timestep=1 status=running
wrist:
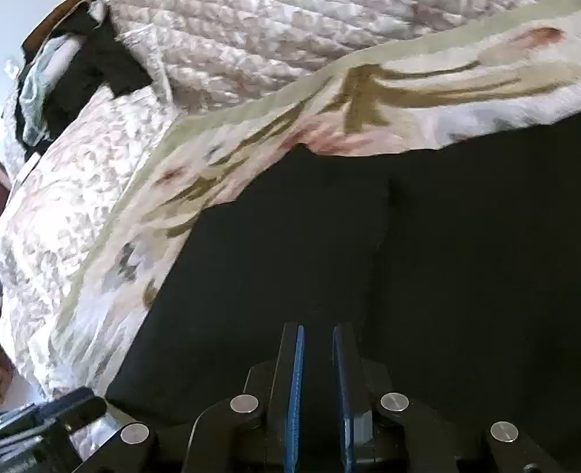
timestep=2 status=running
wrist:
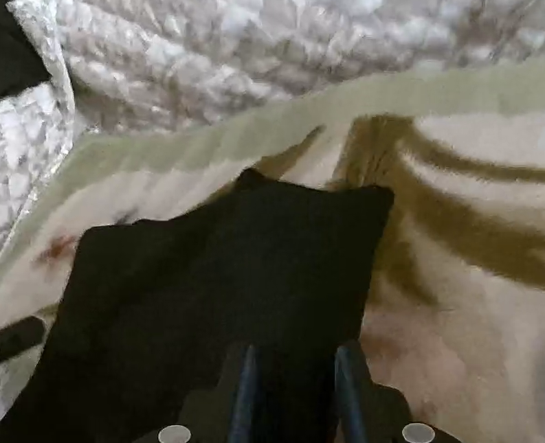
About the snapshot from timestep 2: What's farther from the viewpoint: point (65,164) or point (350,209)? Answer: point (65,164)
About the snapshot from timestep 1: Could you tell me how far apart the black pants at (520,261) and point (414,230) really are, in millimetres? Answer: 59
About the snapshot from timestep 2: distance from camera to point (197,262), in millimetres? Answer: 210
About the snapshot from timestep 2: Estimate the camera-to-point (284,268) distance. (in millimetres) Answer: 178
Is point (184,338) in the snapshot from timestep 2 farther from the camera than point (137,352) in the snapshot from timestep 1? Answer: no
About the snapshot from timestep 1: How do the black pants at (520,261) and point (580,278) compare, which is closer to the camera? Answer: point (580,278)
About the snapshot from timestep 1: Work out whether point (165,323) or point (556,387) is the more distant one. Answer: point (165,323)
